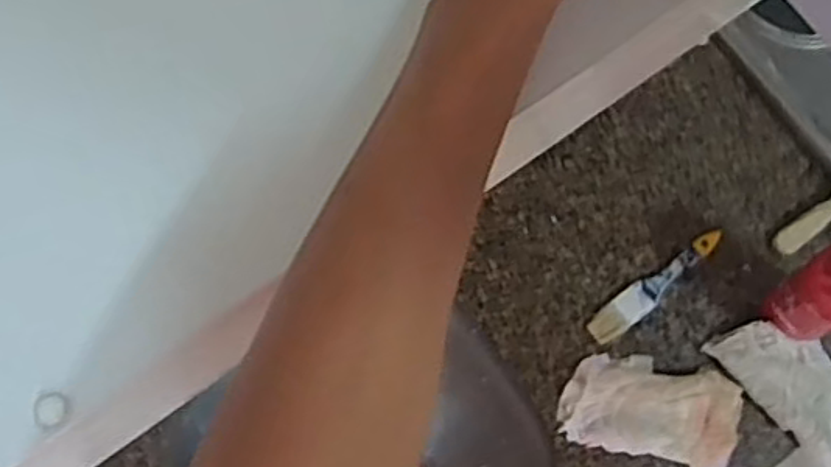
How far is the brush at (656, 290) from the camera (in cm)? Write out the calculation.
Edges: (591, 337), (723, 235)
True size parallel to the image plane ≈ 19.5 cm
Apparent size = √((723 - 591)² + (337 - 235)²) = 167 px
Focal length ≈ 890 px
Distance = focal length · true size / apparent size = 890 · 19.5 / 167 = 103.9 cm
